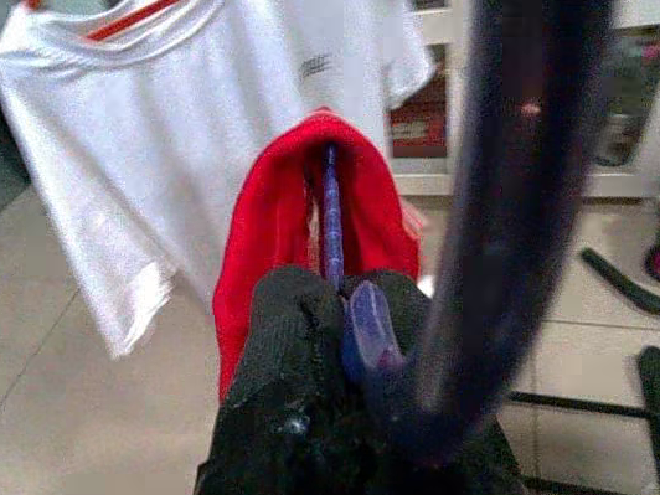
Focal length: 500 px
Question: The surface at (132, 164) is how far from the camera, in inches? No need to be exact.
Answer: That's 17 inches.

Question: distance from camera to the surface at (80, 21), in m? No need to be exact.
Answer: I'd estimate 0.36 metres.

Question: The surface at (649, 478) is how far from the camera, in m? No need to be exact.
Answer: Estimated at 0.76 metres.

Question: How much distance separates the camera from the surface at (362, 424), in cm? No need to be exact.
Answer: It's 6 centimetres away.

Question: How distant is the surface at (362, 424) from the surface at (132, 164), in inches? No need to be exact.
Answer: Straight line: 17 inches.

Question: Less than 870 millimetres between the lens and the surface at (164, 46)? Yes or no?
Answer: yes

